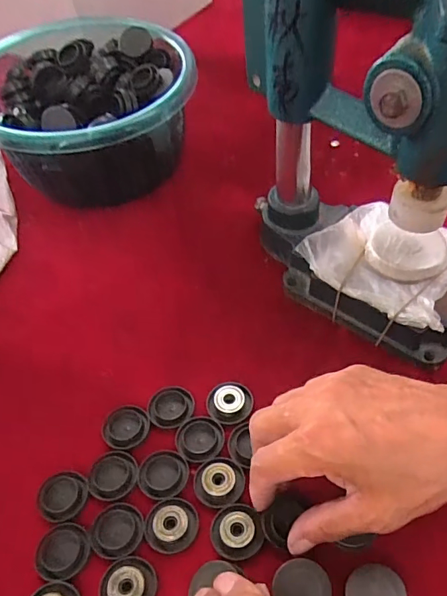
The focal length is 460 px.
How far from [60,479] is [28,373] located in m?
0.092

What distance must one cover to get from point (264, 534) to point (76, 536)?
118mm

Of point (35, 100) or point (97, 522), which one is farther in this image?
point (35, 100)

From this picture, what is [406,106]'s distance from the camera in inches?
10.07

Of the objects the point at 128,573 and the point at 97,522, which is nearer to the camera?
the point at 128,573

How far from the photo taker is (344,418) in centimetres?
21.5

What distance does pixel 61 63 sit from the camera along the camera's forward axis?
50.6 cm

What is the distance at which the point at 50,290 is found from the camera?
16.10 inches

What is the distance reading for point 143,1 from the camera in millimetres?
769

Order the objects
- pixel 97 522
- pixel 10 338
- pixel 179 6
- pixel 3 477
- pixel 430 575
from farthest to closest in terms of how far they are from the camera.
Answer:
pixel 179 6
pixel 10 338
pixel 3 477
pixel 97 522
pixel 430 575

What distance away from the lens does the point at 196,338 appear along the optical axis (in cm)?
38.1

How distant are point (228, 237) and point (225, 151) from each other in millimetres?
115

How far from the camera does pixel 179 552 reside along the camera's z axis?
0.259 m

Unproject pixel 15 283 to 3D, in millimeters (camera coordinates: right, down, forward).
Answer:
(-179, -6, 422)

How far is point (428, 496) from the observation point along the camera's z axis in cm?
19.9

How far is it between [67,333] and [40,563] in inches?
6.87

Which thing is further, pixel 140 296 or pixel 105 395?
pixel 140 296

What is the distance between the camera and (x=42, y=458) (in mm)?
316

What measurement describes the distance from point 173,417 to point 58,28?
0.436 meters

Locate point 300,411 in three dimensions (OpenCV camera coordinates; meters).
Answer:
(0.043, 0.064, 0.240)

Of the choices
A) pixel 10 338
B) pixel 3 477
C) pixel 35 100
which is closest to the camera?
pixel 3 477

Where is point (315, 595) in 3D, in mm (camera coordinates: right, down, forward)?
(51, 166, 227)

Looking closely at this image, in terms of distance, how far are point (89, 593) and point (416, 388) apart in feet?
0.732
